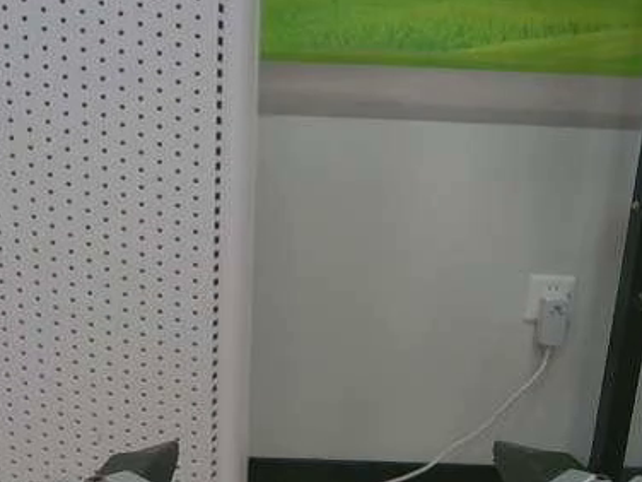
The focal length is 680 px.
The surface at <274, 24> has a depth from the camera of 1121 millimetres.
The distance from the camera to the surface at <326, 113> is 1150 millimetres.
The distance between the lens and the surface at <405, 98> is 1150 millimetres.
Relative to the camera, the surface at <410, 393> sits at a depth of 1238 millimetres.
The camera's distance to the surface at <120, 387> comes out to 662 millimetres.
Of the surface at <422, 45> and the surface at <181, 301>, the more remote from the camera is the surface at <422, 45>.
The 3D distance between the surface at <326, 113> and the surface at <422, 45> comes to 190 millimetres.
